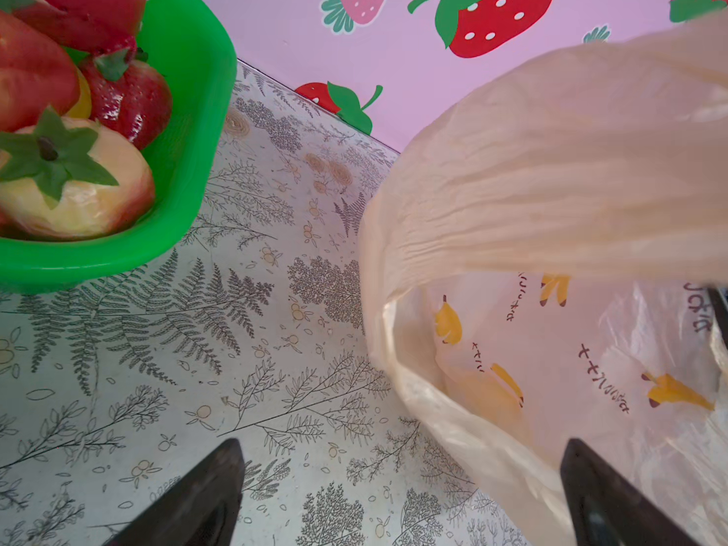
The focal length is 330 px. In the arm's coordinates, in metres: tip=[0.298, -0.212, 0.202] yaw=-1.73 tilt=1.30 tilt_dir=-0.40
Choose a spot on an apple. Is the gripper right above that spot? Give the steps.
Apple: at (78, 187)
Where the gripper would land: (195, 532)
Gap right in the image ≈ -0.122 m
Gap up in the image ≈ 0.103 m
Image right, in the arm's axes = (cos(yaw), sin(yaw)) = (cos(-1.73), sin(-1.73)) = (-0.159, -0.987)
Image up, in the arm's axes = (-sin(yaw), cos(yaw)) = (0.987, -0.159)
Move = gap right × image right + gap up × image up = -0.122 × (-0.159, -0.987) + 0.103 × (0.987, -0.159) = (0.121, 0.104) m
Goal = tip + move = (0.298, -0.212) + (0.121, 0.104) = (0.419, -0.108) m
Length of the move = √(0.121² + 0.104²) = 0.160 m
Lined up (within 0.02 m)? 0.160 ≥ 0.02, so no
